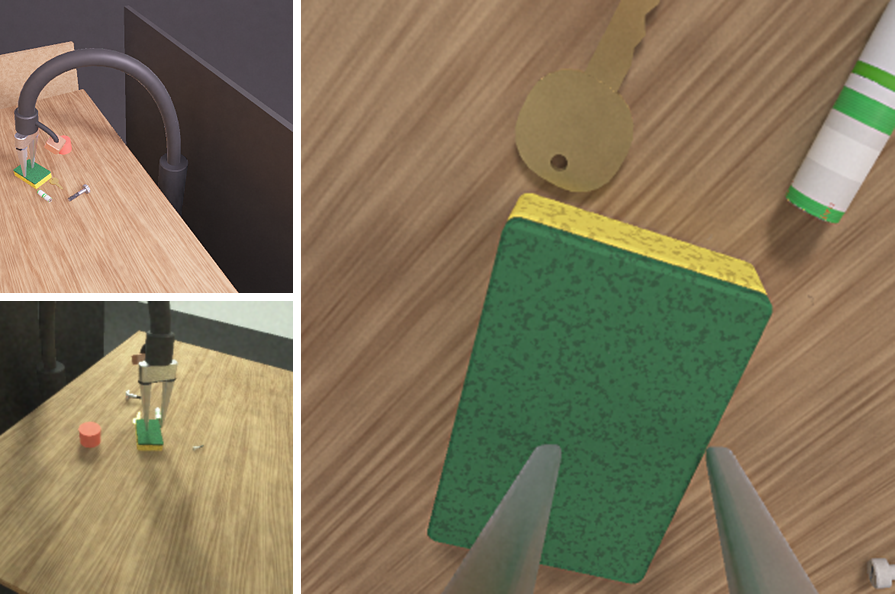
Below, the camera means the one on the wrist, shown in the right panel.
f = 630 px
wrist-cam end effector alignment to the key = Left 0.9 centimetres; up 8.2 centimetres
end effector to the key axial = 1.4 centimetres
